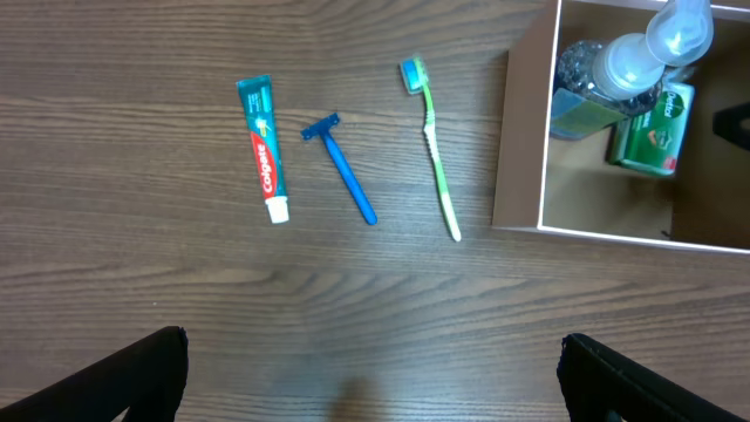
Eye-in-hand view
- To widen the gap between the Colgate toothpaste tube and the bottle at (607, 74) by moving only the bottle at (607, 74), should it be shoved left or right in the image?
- right
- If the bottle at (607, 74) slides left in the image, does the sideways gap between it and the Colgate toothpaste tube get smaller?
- yes
